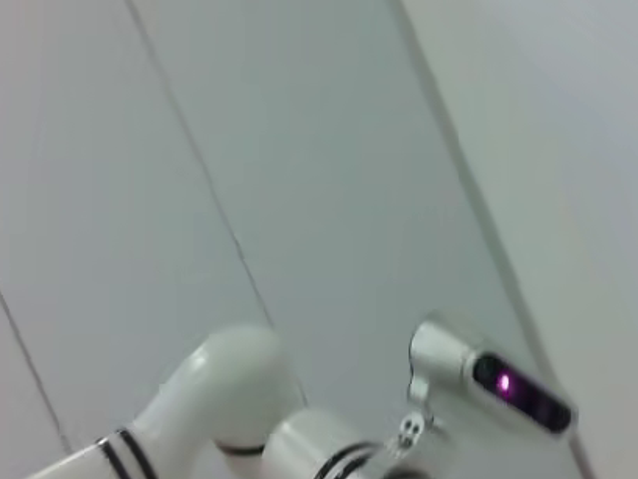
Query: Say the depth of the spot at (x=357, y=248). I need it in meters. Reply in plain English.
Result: The estimated depth of the spot at (x=357, y=248) from the camera is 1.53 meters.
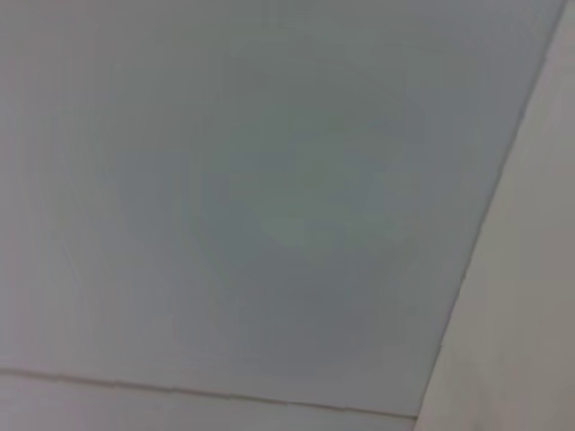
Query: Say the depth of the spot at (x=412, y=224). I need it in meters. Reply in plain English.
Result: The estimated depth of the spot at (x=412, y=224) from the camera is 0.40 meters.
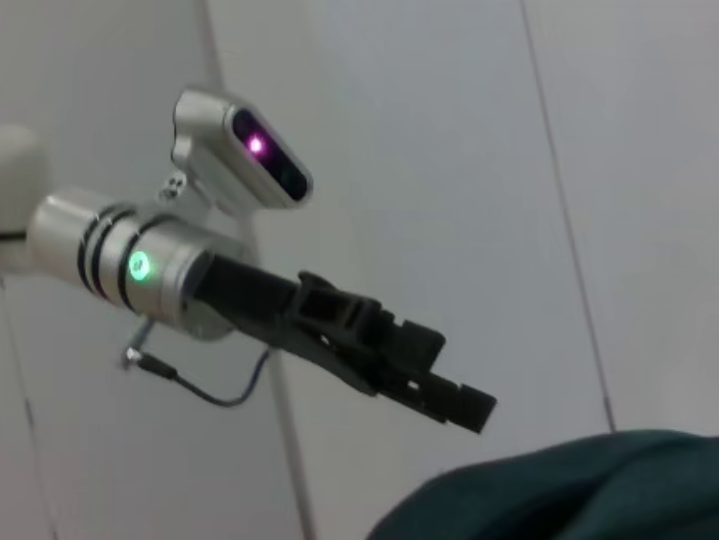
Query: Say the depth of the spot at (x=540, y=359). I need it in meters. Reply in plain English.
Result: The estimated depth of the spot at (x=540, y=359) from the camera is 0.91 meters.
